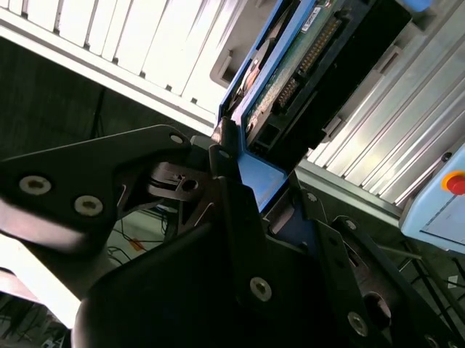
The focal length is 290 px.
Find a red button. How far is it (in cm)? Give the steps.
Location: (455, 184)
Edges: (455, 175), (455, 194)
Span in pixels = 194 - 175 = 19 px
Real span ~ 2.9 cm
Distance = focal length * real span / span in pixels = 290 * 2.9 / 19 = 44.3 cm
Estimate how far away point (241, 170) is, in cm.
13.4
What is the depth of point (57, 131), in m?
1.349
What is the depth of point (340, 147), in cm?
45.9
